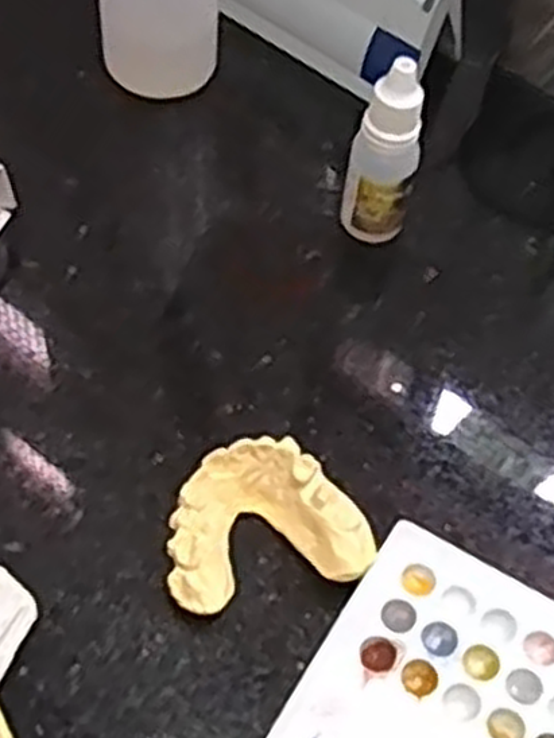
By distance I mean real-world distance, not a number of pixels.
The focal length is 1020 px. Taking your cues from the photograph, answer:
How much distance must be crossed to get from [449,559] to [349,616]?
37 millimetres

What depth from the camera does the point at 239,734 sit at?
287 millimetres

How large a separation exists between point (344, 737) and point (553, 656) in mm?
67

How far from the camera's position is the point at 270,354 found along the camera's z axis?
0.365 meters

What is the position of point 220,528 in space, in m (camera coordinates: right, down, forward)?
(-0.017, 0.049, 0.316)

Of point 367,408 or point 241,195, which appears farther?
point 241,195

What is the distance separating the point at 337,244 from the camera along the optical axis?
0.398m

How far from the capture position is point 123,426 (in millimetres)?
346

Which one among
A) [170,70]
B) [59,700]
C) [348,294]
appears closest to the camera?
[59,700]

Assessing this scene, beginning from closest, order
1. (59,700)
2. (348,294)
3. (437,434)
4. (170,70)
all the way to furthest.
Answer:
(59,700) < (437,434) < (348,294) < (170,70)

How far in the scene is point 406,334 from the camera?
373 mm

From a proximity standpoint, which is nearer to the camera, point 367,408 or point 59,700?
point 59,700

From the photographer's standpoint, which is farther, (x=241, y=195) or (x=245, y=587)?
(x=241, y=195)

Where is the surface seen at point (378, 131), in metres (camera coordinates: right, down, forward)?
(0.036, -0.084, 0.359)

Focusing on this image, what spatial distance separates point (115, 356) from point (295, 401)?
0.215ft

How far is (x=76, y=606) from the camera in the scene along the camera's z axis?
307mm

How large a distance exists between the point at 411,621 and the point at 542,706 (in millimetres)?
44

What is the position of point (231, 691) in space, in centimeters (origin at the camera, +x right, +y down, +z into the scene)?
(-1.3, 9.3, 29.5)

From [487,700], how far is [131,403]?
15.2cm

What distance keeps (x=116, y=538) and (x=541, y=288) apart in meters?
0.187

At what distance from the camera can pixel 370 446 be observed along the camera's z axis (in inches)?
13.55

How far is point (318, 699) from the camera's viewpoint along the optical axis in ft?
0.932

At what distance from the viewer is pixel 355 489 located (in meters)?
0.335
